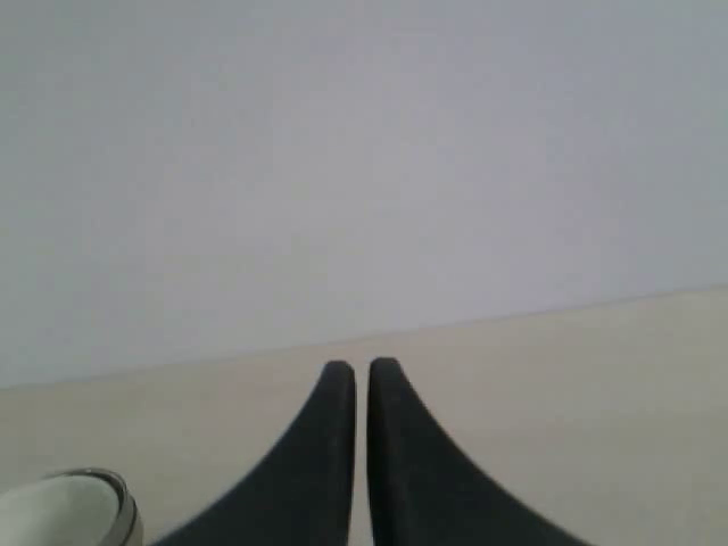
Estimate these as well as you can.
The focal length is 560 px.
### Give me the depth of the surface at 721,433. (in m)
That's 0.432 meters.

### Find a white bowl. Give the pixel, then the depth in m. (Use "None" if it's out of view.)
58,512, 0.426 meters

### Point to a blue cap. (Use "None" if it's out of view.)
None

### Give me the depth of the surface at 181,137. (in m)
That's 0.671 meters.

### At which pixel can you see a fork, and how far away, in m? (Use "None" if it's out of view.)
None

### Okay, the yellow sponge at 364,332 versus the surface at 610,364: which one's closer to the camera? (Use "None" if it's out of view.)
None

